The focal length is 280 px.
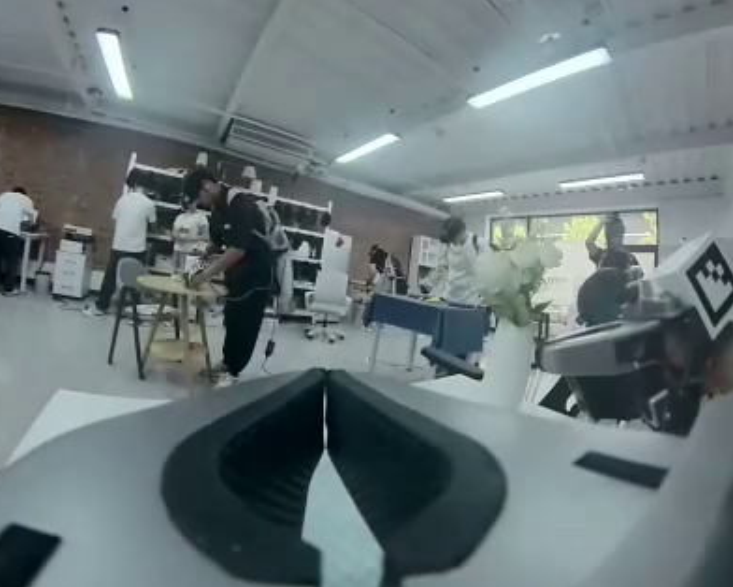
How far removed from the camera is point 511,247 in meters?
0.42

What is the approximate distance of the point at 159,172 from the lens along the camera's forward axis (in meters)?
2.77

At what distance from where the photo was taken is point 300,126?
3457 mm

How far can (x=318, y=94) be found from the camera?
8.696ft

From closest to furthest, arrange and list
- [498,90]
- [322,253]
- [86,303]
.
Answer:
[498,90] → [86,303] → [322,253]

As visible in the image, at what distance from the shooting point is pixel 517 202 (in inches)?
195.66

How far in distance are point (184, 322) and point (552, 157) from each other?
4858mm

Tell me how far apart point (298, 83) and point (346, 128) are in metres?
1.10

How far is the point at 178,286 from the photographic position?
1493 mm

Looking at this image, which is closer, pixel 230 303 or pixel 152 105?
pixel 230 303

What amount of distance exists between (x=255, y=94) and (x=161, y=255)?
2.39 metres

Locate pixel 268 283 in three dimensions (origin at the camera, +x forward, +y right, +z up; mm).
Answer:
(1888, -677, 59)

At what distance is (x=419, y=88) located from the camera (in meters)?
2.46

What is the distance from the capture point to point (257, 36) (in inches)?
66.97

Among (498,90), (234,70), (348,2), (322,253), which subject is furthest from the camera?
(322,253)

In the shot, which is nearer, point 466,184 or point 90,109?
point 90,109

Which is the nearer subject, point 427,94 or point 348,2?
point 348,2

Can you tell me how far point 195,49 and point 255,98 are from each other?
99.3 centimetres

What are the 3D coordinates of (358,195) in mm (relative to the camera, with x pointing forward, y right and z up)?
(5145, -131, 1856)

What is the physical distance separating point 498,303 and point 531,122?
3.56 m

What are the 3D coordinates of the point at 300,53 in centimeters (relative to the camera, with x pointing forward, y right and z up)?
(195.9, -55.3, 219.5)

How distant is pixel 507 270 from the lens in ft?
1.40

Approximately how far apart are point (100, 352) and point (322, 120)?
3633 millimetres
